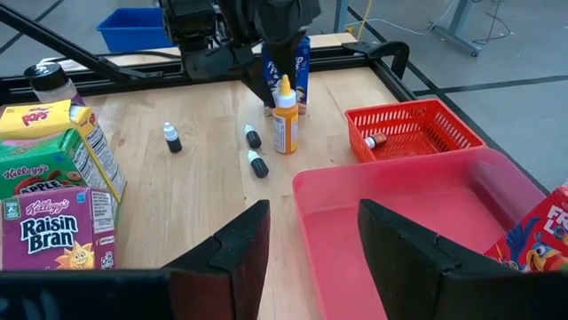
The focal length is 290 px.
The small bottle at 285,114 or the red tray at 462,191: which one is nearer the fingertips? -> small bottle
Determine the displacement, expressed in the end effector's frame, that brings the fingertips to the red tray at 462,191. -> 0.222 m right, 0.113 m down and 0.241 m forward
